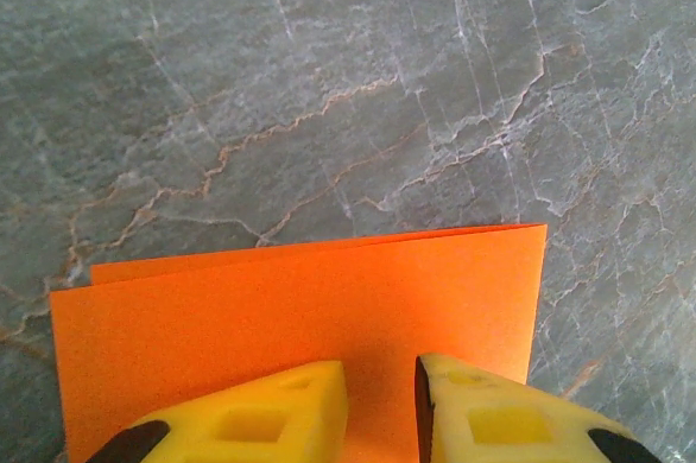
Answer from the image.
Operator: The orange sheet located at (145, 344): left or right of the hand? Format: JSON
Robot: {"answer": "left"}
